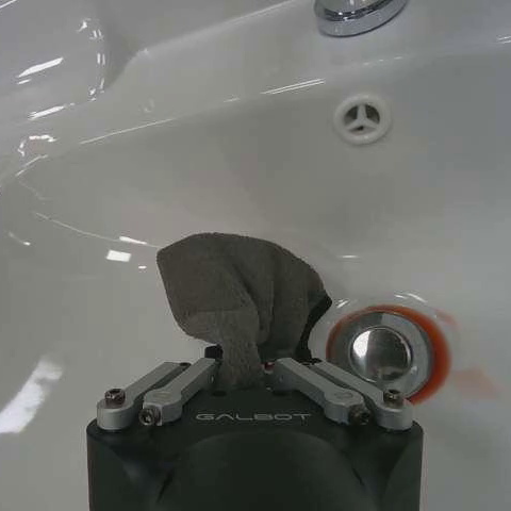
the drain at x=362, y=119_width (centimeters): 2.6
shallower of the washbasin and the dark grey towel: dark grey towel
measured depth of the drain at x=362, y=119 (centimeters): 20.9
